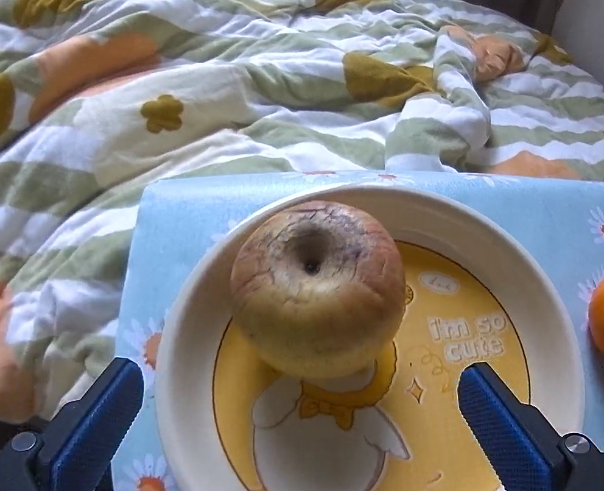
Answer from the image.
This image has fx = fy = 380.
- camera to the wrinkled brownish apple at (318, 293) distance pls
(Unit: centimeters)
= 12.6
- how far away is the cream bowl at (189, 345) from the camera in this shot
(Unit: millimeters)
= 155
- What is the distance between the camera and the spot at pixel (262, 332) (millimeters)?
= 129
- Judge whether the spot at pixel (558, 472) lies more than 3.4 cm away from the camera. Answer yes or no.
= yes
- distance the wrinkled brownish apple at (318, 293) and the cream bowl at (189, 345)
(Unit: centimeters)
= 6.8
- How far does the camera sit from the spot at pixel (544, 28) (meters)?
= 1.013
